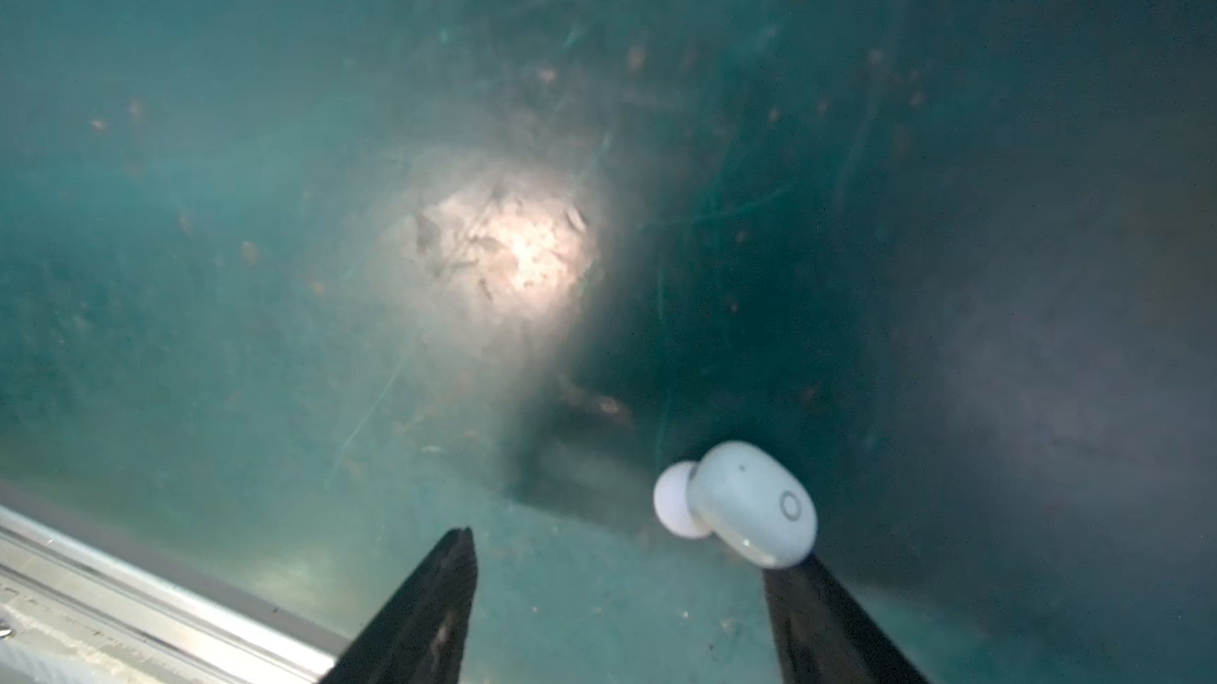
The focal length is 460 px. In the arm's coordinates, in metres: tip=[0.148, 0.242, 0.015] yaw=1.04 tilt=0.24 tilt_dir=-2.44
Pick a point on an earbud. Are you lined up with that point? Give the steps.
Earbud: pixel (739, 506)
Where the gripper would land: (643, 529)
Gap right in the picture ≈ 0.018 m
Gap up in the picture ≈ 0.021 m
Picture right, in the arm's axes = (cos(yaw), sin(yaw)) = (cos(1.04), sin(1.04)) = (0.506, 0.862)
Picture up, in the arm's axes = (-sin(yaw), cos(yaw)) = (-0.862, 0.506)
Move = gap right × picture right + gap up × picture up = 0.018 × (0.506, 0.862) + 0.021 × (-0.862, 0.506) = (-0.009, 0.026) m
New position = tip + move = (0.148, 0.242) + (-0.009, 0.026) = (0.139, 0.268) m
Length of the move = √((-0.009)² + 0.026²) = 0.028 m
Lined up (within 0.02 m)? 0.028 ≥ 0.02, so no
